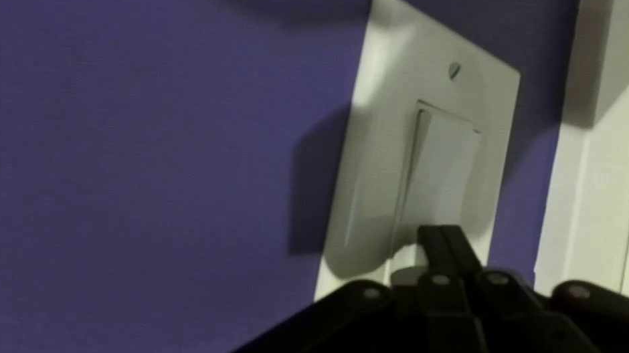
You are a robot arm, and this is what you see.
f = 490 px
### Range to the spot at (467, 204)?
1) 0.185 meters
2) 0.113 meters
1) 0.185 meters

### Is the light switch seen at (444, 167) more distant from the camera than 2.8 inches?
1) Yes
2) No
1) Yes

